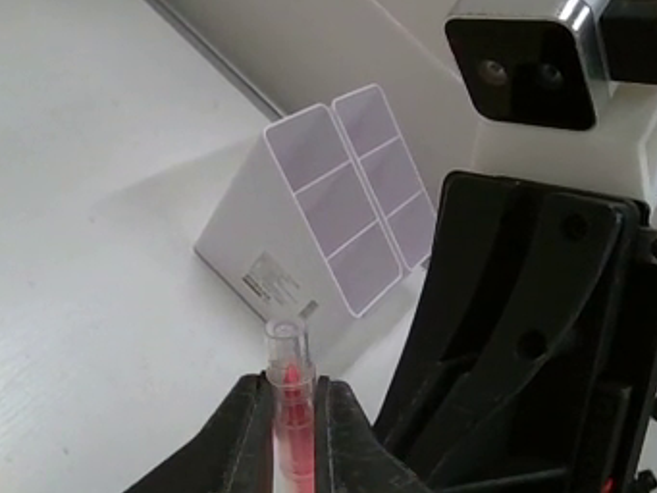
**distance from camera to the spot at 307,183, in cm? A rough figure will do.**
roughly 63 cm

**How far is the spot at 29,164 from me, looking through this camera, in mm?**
roughly 595 mm

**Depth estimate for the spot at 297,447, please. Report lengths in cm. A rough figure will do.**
roughly 13 cm

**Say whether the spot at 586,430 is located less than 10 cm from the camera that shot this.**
no

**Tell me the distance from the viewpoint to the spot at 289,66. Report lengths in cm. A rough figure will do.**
roughly 87 cm

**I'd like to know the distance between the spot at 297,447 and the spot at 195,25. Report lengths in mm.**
roughly 842 mm

